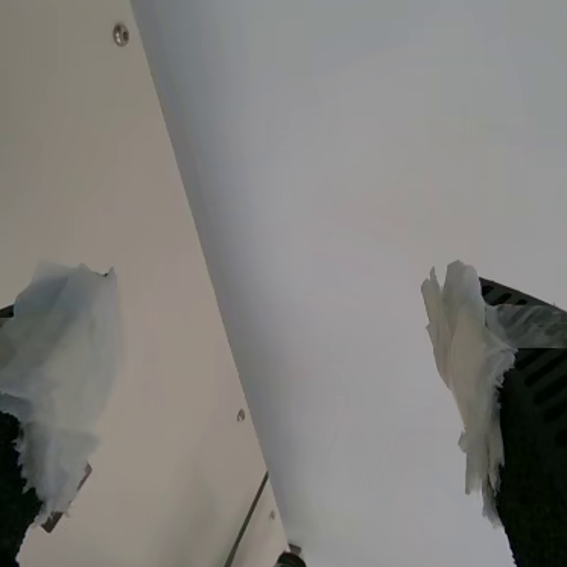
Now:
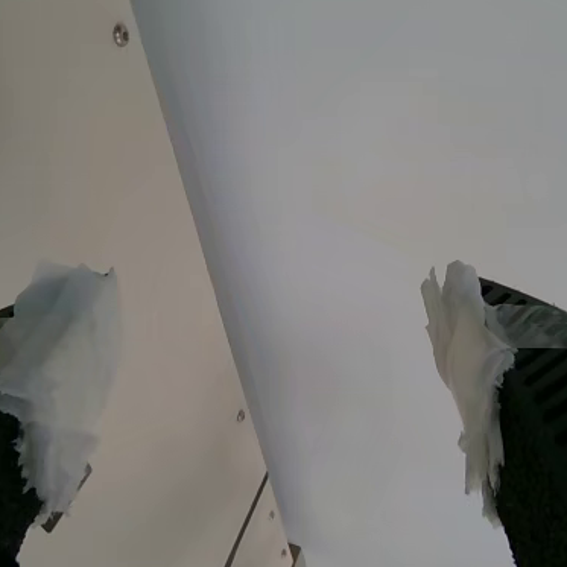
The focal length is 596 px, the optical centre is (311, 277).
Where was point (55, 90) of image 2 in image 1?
[54, 90]
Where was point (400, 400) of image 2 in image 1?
[400, 401]
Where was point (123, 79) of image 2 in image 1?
[123, 80]
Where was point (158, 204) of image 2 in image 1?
[158, 204]
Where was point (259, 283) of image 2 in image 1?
[259, 284]
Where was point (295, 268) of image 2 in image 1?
[295, 268]
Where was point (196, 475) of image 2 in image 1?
[196, 475]
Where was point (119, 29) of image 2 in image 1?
[119, 29]
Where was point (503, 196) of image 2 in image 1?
[503, 197]
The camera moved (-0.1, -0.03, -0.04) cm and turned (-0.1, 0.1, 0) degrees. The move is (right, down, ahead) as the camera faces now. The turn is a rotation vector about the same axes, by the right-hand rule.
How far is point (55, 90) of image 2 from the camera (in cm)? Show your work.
Same point in image 1: (54, 90)
Lens distortion: small
Corrected for the turn = (54, 90) rotated by (0.1, -0.1, 0) degrees = (53, 89)
Disparity in x = 53 − 55 = -2 px, too small to triangulate
Estimated depth ≈ 34.6 cm
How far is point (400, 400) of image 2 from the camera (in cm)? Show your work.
Same point in image 1: (400, 401)
Lens distortion: small
Corrected for the turn = (400, 401) rotated by (0.1, -0.1, 0) degrees = (399, 400)
Disparity in x = 399 − 400 = -1 px, too small to triangulate
Estimated depth ≈ 64.6 cm
